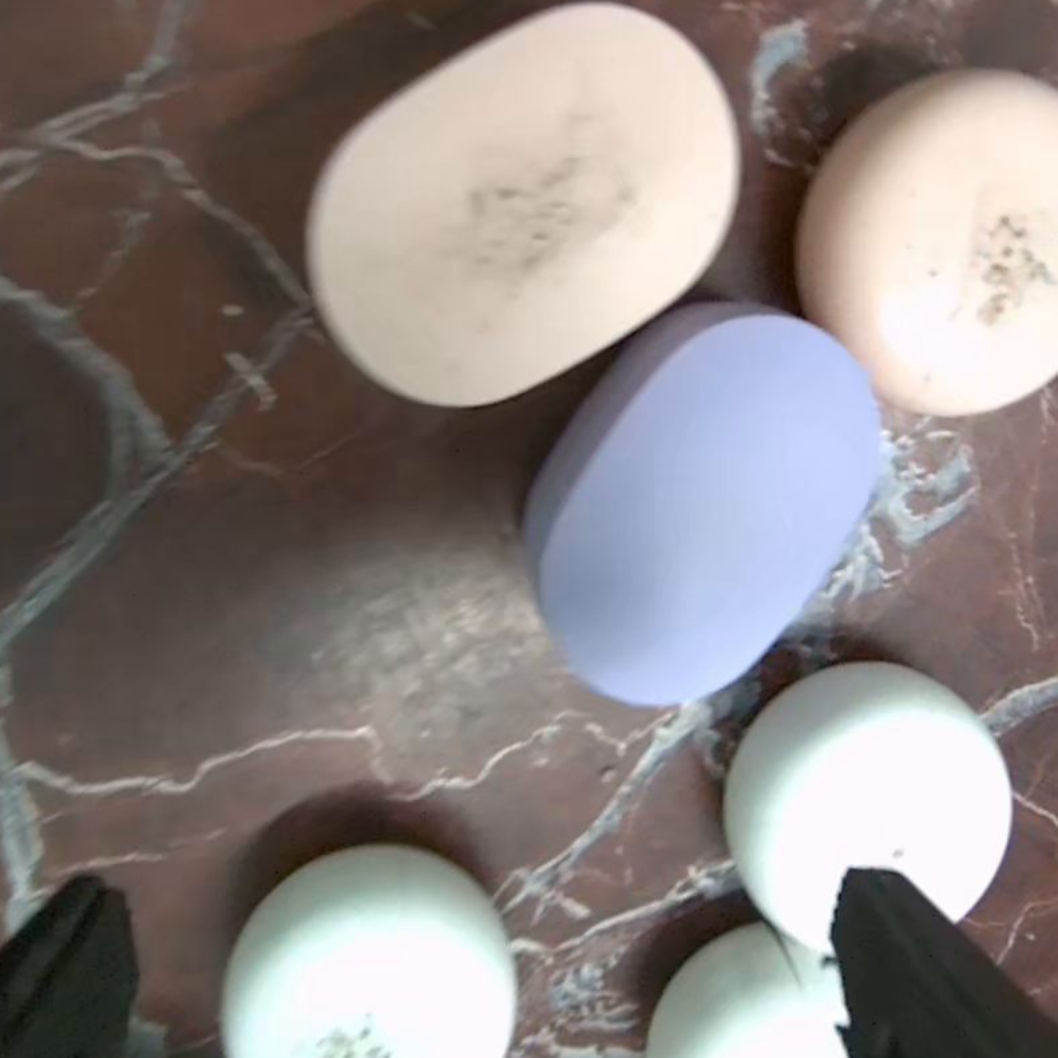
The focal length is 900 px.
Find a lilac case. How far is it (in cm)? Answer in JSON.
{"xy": [710, 474], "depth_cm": 12.9}
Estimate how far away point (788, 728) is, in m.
0.154
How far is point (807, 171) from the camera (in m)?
0.148
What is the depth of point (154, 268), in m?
0.137
